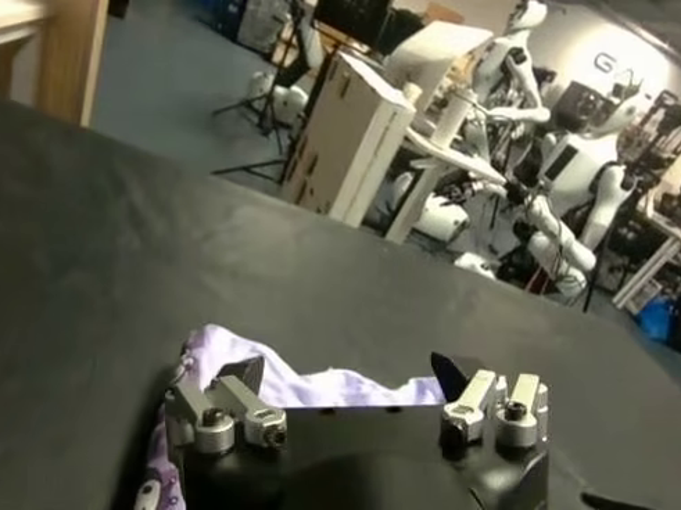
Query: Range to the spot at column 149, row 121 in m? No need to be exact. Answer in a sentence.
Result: I'd say 2.65 metres.
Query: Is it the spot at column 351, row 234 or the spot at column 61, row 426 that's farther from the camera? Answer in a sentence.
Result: The spot at column 351, row 234 is the farther one.
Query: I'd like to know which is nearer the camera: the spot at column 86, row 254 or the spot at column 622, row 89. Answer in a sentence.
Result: Pretty sure it's the spot at column 86, row 254.
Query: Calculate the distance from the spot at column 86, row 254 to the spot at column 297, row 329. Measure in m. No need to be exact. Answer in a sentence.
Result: It's about 0.19 metres.
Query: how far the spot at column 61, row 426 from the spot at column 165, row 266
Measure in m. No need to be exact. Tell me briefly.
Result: approx 0.18 metres
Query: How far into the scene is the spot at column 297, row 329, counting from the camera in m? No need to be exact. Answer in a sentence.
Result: The depth is 0.42 metres.
